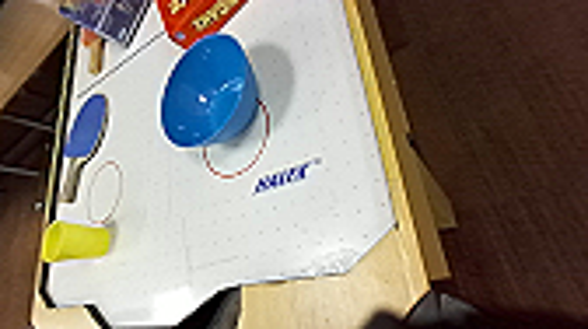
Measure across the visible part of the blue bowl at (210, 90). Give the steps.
Physical span ≈ 14.1 cm
Edge pixels: (210, 36), (210, 141)
Span in the image = 141 - 36 = 105 px
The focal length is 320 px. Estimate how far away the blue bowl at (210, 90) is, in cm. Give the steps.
Depth = focal length · physical span / span in the image = 320 · 14.1 / 105 = 43.0 cm
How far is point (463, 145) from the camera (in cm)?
99.5
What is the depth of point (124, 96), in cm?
66.5
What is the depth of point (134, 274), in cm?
49.4
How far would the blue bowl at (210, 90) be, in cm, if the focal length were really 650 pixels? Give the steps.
Depth = focal length · physical span / span in the image = 650 · 14.1 / 105 = 87.3 cm
